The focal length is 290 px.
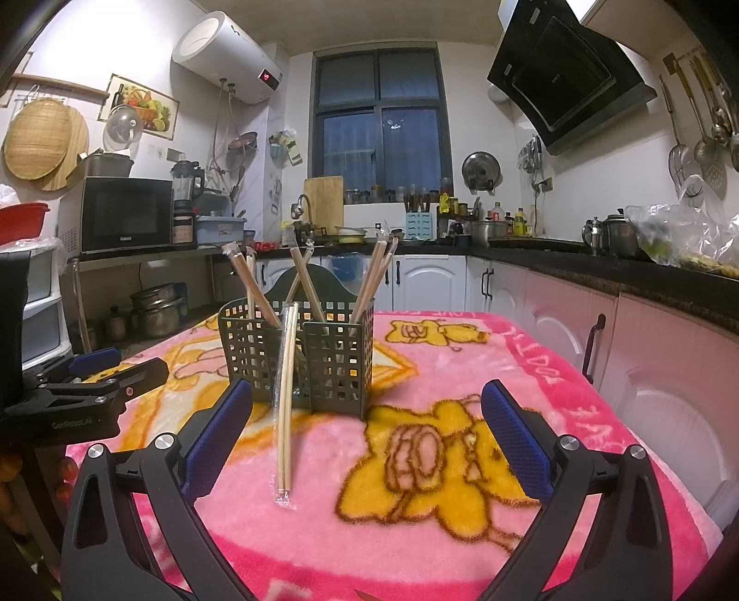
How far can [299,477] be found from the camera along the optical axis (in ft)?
0.659

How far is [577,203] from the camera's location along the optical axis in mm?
1076

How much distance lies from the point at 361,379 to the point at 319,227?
1.927 meters

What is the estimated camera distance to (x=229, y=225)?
1443 mm

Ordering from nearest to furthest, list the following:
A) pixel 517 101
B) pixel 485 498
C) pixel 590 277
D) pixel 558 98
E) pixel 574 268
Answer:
pixel 485 498, pixel 590 277, pixel 574 268, pixel 558 98, pixel 517 101

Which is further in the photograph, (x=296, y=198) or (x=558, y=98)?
(x=296, y=198)

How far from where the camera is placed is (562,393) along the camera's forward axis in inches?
11.32

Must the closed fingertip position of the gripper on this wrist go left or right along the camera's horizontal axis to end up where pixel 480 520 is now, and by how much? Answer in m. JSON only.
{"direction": "right", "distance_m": 0.080}

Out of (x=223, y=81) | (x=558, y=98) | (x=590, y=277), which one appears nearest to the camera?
(x=590, y=277)

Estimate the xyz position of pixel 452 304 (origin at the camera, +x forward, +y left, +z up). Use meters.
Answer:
(1.532, -0.476, -0.007)

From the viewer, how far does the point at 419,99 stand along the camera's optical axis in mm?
1906

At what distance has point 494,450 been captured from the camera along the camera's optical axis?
222 millimetres

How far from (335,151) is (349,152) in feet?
0.419

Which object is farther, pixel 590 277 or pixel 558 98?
pixel 558 98

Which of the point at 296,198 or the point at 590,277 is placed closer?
the point at 590,277

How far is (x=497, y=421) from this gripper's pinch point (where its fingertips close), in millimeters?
61

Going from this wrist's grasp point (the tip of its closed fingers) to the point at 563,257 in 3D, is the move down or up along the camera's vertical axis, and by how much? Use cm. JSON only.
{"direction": "up", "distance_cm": 12.2}

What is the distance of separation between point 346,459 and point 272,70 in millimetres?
2299

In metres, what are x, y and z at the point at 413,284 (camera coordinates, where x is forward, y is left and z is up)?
(1.548, -0.258, 0.105)

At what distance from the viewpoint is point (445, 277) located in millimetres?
1508

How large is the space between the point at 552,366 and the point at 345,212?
1932 millimetres

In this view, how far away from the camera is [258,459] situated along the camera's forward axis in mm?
219

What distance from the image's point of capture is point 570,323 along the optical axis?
445 millimetres

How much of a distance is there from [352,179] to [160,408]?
219.7 centimetres

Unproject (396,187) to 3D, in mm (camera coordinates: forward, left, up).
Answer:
(2079, -235, 902)

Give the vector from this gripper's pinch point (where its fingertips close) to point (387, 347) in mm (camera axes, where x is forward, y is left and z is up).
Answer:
(375, -36, -42)

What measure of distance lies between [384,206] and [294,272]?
5.977 ft
